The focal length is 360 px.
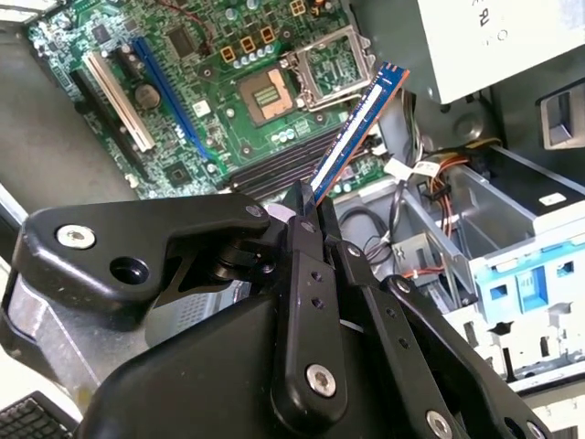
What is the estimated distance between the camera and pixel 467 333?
10.40 inches

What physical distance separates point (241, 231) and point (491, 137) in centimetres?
33.5

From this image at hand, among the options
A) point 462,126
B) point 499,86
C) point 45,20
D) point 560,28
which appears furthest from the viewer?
point 462,126

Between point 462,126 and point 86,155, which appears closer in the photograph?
point 86,155

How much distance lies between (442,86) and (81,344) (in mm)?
195

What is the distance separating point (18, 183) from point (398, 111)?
31.0 cm

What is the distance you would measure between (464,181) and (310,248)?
0.255m

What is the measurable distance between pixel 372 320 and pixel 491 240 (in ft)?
0.876

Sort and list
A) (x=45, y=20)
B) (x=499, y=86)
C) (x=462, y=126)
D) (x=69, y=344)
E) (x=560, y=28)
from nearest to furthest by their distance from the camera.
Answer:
(x=69, y=344) < (x=560, y=28) < (x=45, y=20) < (x=499, y=86) < (x=462, y=126)

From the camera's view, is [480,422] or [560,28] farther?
[560,28]

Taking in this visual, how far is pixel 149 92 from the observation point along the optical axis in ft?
1.025

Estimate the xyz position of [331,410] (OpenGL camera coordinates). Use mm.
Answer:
(7, -33, -63)

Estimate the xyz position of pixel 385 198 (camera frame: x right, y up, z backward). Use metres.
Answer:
(0.100, 0.022, -0.386)

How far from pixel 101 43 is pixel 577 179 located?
0.377 meters

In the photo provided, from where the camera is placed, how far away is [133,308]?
67 mm

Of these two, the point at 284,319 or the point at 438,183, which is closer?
the point at 284,319

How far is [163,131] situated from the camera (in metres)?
0.332

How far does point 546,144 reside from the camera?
20.9 centimetres

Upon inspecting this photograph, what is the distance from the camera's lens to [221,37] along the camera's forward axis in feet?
0.984

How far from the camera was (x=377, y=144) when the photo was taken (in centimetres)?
32.8

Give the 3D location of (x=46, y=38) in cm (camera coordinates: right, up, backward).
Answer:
(-20.2, 14.8, -29.5)

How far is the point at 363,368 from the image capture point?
0.080 metres

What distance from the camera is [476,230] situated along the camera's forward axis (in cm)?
33.4
